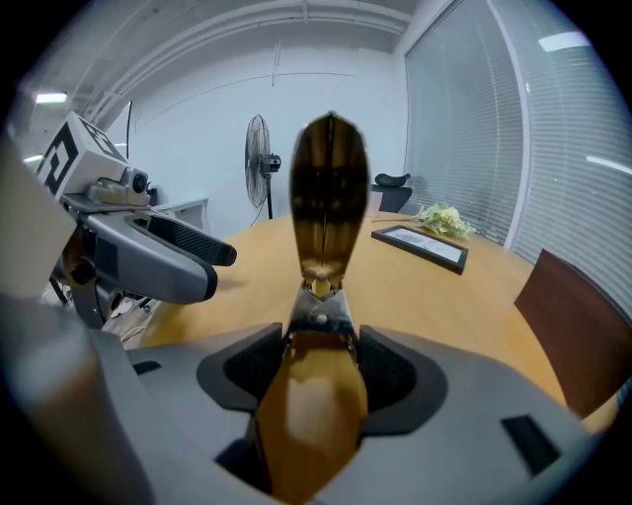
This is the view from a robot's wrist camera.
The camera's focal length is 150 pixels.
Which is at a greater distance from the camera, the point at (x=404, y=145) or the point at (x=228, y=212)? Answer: Farther: the point at (x=228, y=212)
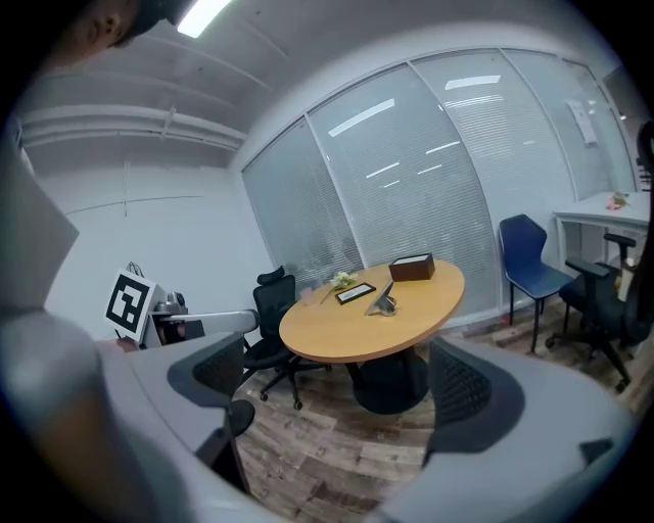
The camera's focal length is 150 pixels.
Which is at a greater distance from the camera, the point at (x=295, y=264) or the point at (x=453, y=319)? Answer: Farther: the point at (x=295, y=264)
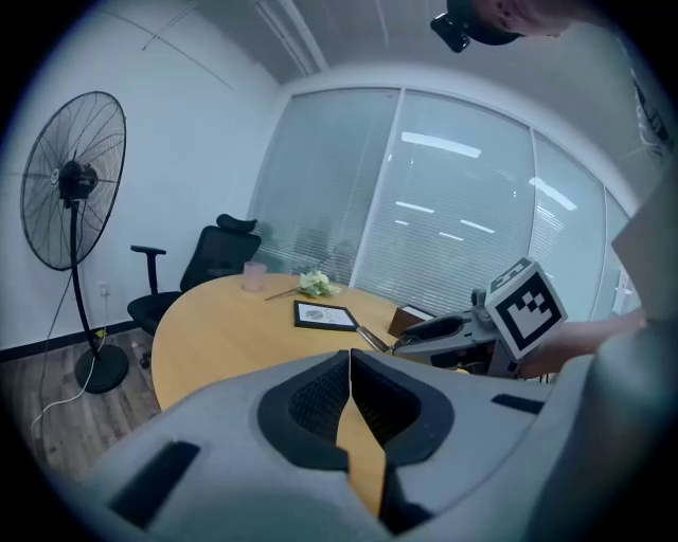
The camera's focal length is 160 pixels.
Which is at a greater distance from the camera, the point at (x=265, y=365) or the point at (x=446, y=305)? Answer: Farther: the point at (x=446, y=305)
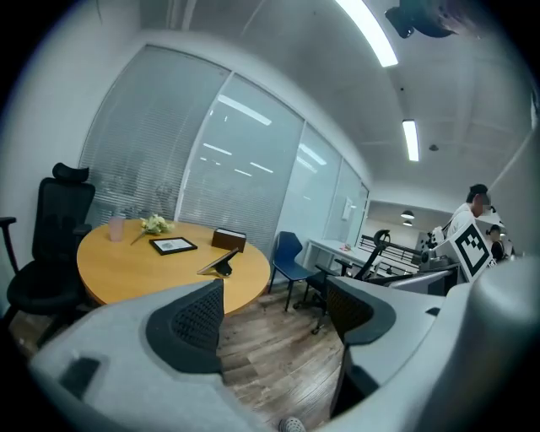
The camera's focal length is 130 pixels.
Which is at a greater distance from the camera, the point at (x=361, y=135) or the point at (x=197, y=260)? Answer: Farther: the point at (x=361, y=135)
